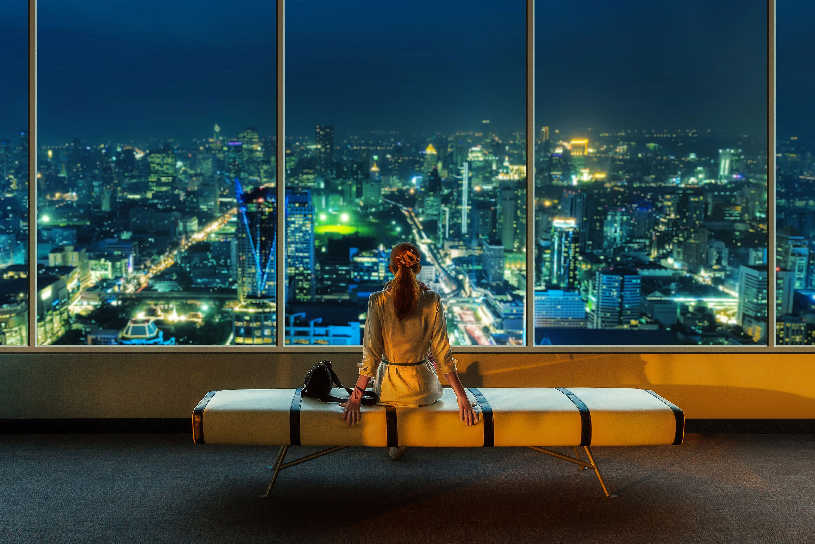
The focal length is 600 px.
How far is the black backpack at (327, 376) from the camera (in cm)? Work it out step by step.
Opposite edges: (305, 375), (378, 399)
True span ≈ 37.8 cm
Apparent span = √((378 - 305)² + (399 - 375)²) = 77 px
Depth = focal length × true span / apparent span = 600 × 37.8 / 77 = 294.5 cm
